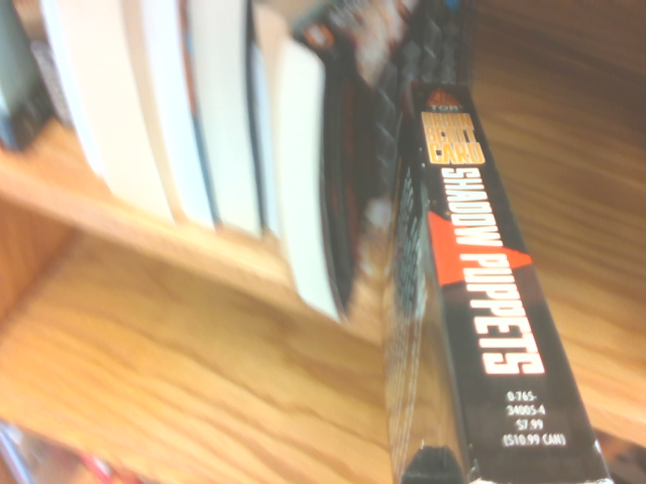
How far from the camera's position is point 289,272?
0.941 feet

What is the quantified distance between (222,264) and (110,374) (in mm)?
335

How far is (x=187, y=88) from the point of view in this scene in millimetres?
260

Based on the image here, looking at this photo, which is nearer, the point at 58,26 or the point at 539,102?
the point at 58,26

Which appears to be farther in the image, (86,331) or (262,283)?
(86,331)

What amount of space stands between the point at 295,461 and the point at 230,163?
1.166ft

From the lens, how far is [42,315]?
601 mm

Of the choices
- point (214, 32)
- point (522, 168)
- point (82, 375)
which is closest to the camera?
point (214, 32)

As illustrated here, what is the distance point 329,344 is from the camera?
628 millimetres

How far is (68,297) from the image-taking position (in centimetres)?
61.7

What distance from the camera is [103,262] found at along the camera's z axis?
0.648 metres

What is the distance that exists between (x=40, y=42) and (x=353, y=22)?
154 millimetres

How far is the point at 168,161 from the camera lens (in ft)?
0.942

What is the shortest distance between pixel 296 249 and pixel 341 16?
98 mm

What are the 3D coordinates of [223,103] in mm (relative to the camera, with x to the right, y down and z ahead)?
(-43, -57, 261)

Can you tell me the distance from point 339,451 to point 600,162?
34.1 centimetres

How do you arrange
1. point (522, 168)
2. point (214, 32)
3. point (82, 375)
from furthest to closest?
1. point (82, 375)
2. point (522, 168)
3. point (214, 32)

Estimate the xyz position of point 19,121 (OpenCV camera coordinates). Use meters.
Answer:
(-0.153, -0.058, 0.311)

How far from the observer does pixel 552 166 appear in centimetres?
36.3

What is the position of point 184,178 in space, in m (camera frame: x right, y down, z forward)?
(-0.067, -0.027, 0.292)

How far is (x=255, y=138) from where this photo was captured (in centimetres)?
26.7

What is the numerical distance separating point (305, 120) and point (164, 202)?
0.101 metres

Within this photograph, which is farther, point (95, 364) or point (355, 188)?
point (95, 364)
